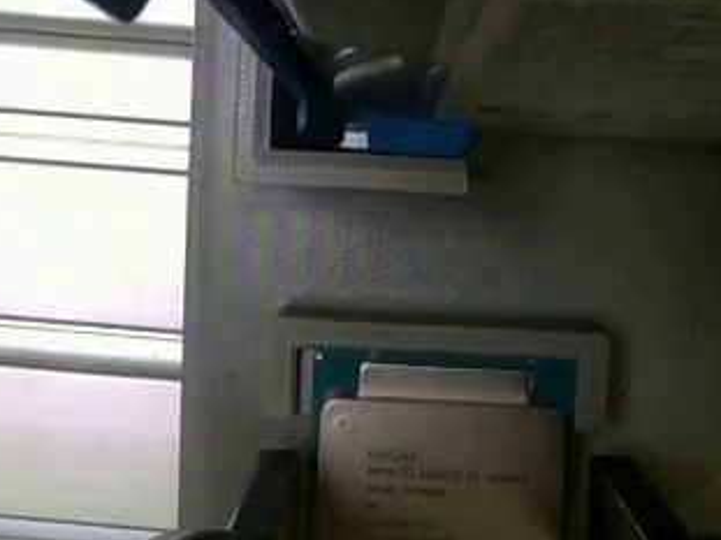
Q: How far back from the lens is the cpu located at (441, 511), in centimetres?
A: Close to 15.6 centimetres.
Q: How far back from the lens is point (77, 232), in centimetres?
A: Close to 17.3 centimetres.
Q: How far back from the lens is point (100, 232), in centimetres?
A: Close to 17.2 centimetres.
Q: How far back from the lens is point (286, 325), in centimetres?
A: Close to 15.8 centimetres.
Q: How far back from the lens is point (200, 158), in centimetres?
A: Close to 16.5 centimetres.
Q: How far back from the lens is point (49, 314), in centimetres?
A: Close to 17.5 centimetres.
